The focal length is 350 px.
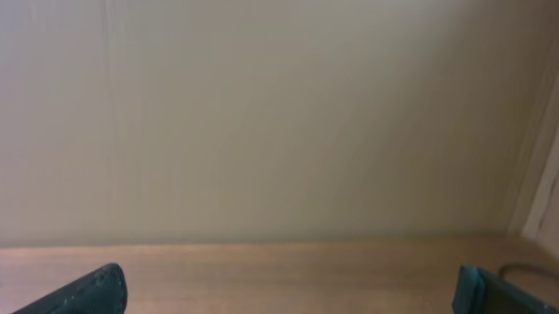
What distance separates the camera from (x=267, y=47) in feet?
1.748

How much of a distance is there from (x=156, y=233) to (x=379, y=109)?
452mm

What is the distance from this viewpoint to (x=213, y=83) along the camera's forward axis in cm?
54.8

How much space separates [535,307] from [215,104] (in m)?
0.530

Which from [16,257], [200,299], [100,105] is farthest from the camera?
[16,257]

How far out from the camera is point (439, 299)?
0.511m

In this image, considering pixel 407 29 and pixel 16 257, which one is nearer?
pixel 407 29

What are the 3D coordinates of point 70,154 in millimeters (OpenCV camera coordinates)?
(-339, -4, 577)

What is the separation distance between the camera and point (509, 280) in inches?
21.77

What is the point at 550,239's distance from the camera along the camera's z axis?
0.626 metres

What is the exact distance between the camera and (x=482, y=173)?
2.097ft

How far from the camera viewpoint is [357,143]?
23.66 inches

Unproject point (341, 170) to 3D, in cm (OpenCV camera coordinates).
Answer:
(11.1, 2.5, 61.9)

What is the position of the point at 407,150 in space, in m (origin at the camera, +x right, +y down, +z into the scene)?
(0.230, -0.012, 0.612)

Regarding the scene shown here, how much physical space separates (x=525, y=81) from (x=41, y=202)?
33.72 inches

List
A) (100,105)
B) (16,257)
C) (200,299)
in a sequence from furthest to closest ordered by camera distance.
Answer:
1. (16,257)
2. (100,105)
3. (200,299)

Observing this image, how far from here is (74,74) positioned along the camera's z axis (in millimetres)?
531

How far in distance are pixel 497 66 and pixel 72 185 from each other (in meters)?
0.744

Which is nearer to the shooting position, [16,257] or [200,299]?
[200,299]

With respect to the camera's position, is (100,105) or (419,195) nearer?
(100,105)

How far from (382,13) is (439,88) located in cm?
16.1

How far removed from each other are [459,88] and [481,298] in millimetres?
577

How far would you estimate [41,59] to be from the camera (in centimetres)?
52.1
